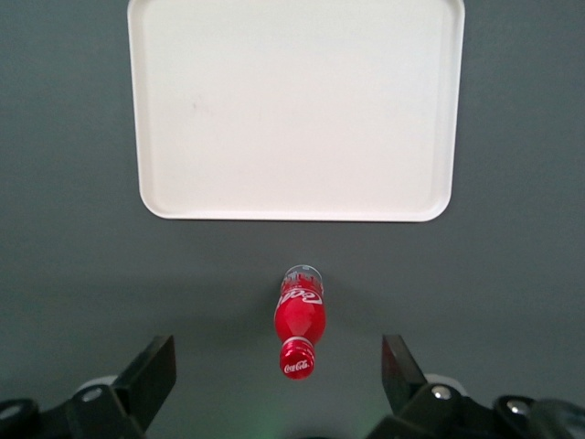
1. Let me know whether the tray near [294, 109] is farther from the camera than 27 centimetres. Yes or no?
yes
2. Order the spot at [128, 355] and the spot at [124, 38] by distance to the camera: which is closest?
spot at [124, 38]
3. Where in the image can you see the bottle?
[300, 324]
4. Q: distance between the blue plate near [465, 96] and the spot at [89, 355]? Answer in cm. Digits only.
not visible
